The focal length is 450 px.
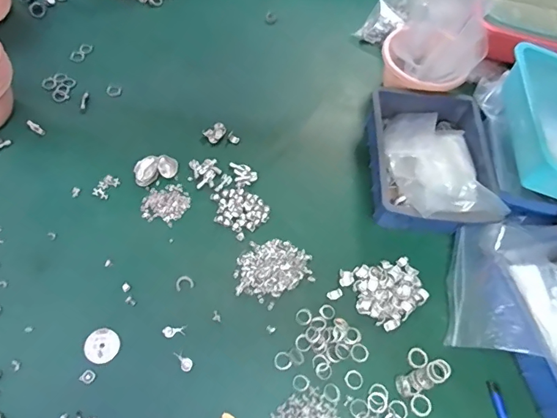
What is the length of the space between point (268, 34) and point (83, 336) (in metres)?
0.64

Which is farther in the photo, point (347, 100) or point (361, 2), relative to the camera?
point (361, 2)

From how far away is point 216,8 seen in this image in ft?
2.97

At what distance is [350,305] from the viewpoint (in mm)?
633

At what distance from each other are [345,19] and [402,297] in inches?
23.78

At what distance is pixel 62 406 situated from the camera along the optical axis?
1.731 ft

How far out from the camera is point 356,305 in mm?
634

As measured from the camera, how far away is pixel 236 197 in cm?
70.0

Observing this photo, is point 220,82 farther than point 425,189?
Yes

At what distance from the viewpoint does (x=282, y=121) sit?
0.80 meters

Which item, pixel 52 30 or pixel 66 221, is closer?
pixel 66 221

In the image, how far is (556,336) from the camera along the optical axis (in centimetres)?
62.5

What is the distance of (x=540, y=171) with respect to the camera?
63.2 cm

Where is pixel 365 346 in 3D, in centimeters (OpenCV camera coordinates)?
(11.5, 18.2, 60.8)

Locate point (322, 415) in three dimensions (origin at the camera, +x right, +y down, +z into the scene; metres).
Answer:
(0.053, 0.251, 0.554)

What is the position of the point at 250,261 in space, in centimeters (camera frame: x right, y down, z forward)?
(-4.1, 7.5, 64.9)

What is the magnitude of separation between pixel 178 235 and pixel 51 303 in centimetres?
19.1

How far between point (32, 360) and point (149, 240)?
21.2 centimetres

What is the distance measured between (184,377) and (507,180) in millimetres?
545

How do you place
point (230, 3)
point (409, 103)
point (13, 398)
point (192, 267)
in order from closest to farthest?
point (13, 398) < point (192, 267) < point (409, 103) < point (230, 3)

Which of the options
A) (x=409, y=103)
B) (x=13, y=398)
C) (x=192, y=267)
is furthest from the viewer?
(x=409, y=103)

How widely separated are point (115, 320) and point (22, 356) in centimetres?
11.6

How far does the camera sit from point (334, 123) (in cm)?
80.9
